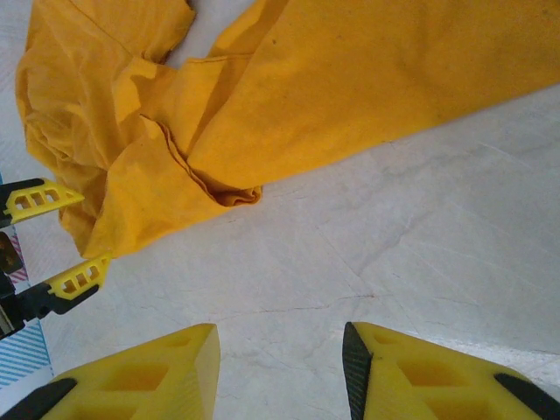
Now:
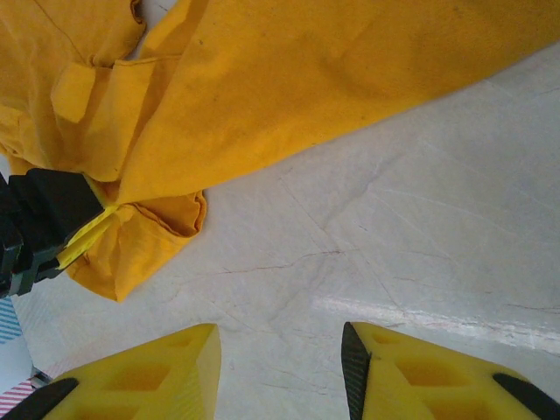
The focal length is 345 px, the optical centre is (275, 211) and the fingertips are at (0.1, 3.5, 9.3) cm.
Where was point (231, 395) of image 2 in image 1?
out of view
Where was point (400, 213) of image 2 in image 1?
[431, 264]
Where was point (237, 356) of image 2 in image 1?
[271, 392]
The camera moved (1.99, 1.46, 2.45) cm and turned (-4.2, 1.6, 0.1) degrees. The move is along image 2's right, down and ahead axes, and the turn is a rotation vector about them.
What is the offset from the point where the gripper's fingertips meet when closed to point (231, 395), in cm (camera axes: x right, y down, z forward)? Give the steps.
Match in image 1: out of view, so can't triangulate
Depth by eye: about 30.7 cm
Right of the camera: about -4.0 cm
Down from the camera: about 16.6 cm
From the fingertips = (right, down, depth) - fingertips = (-4.0, 16.6, 30.7) - (0.1, 3.5, 9.3) = (-4.1, 13.1, 21.4) cm
Between the fingers? no
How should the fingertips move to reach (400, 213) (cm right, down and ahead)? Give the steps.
Match in image 1: (431, 264)
Lens distortion: small
Corrected for the turn = (431, 264) rotated by (4.2, -1.6, -0.1) degrees = (418, 238)
Shift in y = 238 - 213 = 25 px
Pixels from centre = 238 - 211 = 27 px
Depth = (focal length * move down - pixels from centre * move ahead) / shift = (345 * 1.46 - 27 * 2.45) / 25 = (503.7 - 66.15) / 25 = 437.55 / 25 = 17.5 cm
Right of the camera = (x - centre x) * depth / focal length = (400 - 275) * 17.5 / 345 = 6.3 cm
Down from the camera = (y - centre y) * depth / focal length = (213 - 211) * 17.5 / 345 = 0.1 cm
From the fingertips = (right, down, depth) - fingertips = (6.3, 0.1, 17.5) - (0.1, 3.5, 9.3) = (6.2, -3.4, 8.2) cm
Between the fingers? no
